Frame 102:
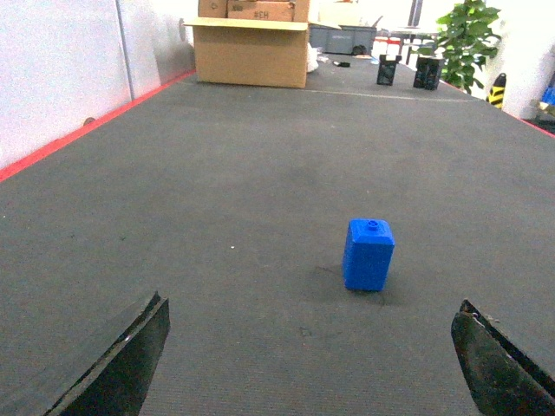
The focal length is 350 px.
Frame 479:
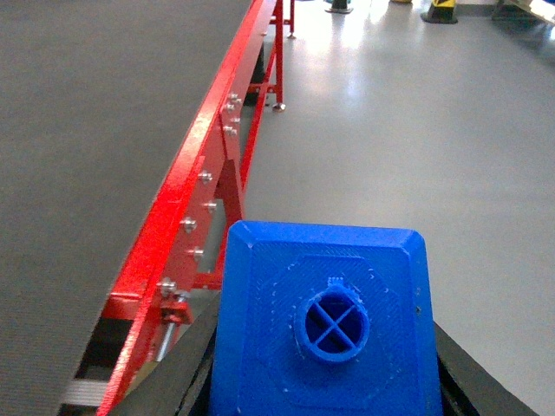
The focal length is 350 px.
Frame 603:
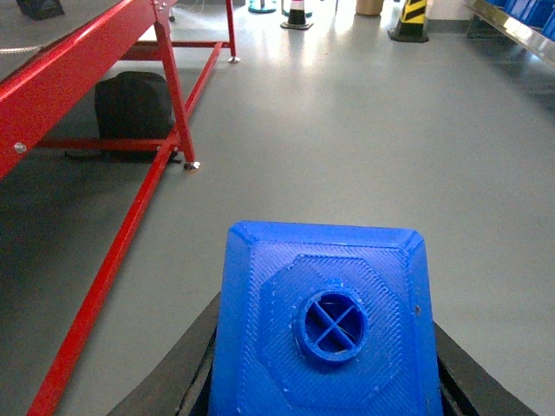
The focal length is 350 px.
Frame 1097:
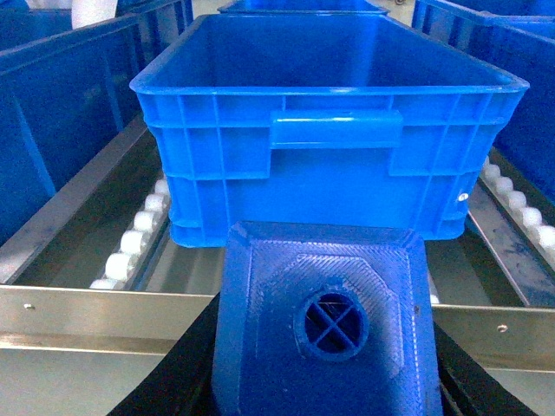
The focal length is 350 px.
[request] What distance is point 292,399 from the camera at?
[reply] ~6.2 centimetres
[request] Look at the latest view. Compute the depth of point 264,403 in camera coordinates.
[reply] ~6.1 centimetres
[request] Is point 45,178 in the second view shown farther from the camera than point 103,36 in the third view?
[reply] nope
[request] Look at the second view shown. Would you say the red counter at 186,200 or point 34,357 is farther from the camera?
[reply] the red counter at 186,200
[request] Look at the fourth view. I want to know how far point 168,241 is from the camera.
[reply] ~42.4 centimetres
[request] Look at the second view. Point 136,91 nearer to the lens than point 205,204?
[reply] nope
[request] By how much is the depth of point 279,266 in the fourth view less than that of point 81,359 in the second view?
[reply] 21.2 centimetres
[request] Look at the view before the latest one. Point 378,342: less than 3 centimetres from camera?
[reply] nope
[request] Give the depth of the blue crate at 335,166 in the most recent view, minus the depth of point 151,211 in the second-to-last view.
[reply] -121.6 centimetres
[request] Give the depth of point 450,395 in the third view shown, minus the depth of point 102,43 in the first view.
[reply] -89.2 centimetres
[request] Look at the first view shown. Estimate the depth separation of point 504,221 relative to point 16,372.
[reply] ~26.2 centimetres
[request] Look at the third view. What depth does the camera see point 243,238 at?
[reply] ~7.1 centimetres
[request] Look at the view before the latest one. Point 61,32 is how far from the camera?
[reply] ~78.8 centimetres
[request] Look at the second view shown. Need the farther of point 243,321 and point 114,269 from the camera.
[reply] point 114,269
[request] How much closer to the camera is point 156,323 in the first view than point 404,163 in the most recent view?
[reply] 21.4 centimetres
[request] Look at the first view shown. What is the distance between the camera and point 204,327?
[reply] ~34.8 centimetres
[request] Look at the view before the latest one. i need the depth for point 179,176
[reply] ~169.0 centimetres
